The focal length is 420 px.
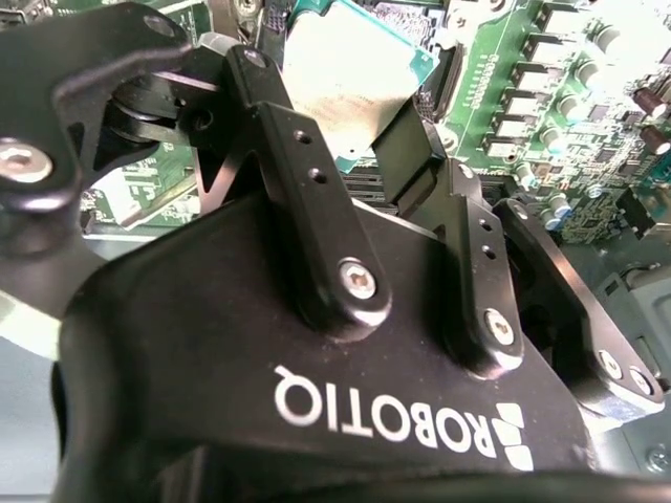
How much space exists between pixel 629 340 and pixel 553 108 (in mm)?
109

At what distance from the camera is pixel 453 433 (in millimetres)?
67

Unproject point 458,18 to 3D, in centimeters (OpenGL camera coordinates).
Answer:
(4.1, 7.6, -13.6)

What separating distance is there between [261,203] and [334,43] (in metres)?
0.077

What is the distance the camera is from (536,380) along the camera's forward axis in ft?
0.282

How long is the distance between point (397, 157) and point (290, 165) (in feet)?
0.257

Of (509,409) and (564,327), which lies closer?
(509,409)

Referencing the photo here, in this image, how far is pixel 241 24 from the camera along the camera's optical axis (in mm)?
134

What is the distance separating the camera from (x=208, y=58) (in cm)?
11.6

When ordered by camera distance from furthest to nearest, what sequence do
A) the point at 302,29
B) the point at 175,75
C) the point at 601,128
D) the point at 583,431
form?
the point at 601,128
the point at 302,29
the point at 175,75
the point at 583,431

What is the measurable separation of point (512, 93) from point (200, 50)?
11.4 cm

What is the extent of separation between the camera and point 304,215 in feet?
0.245

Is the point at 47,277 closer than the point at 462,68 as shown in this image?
Yes

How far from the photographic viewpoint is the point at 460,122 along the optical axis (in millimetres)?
171

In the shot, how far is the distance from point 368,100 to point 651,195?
151 millimetres

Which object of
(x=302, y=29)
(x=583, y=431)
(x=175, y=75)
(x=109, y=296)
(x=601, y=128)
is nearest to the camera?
(x=109, y=296)

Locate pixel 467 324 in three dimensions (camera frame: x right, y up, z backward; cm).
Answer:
(2.5, -1.4, -7.8)

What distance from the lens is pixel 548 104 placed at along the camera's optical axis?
166 mm

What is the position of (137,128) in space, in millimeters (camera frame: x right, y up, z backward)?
(-51, 32, -108)

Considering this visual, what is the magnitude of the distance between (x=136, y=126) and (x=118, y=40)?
0.022m

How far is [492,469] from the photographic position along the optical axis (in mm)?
66

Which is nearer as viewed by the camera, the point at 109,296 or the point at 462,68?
the point at 109,296

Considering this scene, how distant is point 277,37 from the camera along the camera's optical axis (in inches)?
5.07
